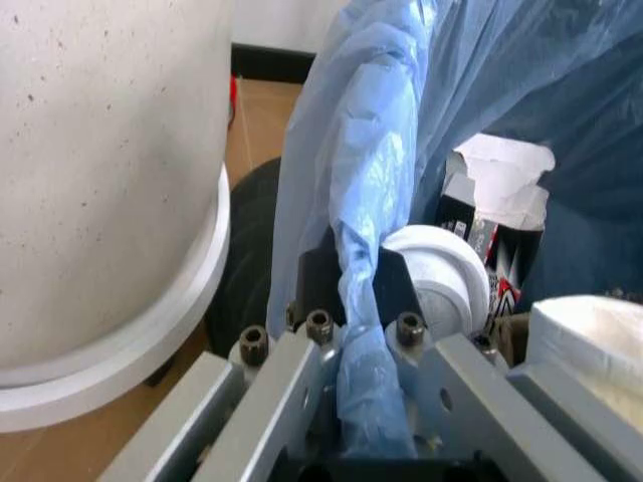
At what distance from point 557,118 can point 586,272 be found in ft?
0.240

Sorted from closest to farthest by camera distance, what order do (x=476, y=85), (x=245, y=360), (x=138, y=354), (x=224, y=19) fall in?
1. (x=245, y=360)
2. (x=476, y=85)
3. (x=224, y=19)
4. (x=138, y=354)

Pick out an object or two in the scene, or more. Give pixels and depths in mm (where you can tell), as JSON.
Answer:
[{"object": "blue bag", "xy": [372, 261]}, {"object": "white cup", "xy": [442, 282]}, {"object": "black-white-red pack", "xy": [492, 242], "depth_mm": 192}]

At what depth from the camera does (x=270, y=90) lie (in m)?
0.731

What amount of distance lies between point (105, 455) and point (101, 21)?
382 mm

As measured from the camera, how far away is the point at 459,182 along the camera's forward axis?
0.619 feet

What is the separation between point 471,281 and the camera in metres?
0.173

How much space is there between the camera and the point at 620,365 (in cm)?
8.8

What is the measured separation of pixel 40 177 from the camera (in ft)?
0.536

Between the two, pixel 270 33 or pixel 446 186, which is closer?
pixel 446 186

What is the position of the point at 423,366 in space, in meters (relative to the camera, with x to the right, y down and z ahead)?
(0.028, 0.024, 0.087)

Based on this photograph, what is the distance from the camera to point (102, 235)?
21.1cm

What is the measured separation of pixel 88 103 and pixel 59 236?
0.068m

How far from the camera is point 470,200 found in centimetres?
18.5

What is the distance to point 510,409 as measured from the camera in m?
0.065

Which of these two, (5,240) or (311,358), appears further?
(5,240)

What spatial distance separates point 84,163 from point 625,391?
24.1 centimetres

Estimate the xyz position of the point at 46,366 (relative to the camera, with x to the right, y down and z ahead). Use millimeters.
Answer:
(-234, 77, 273)
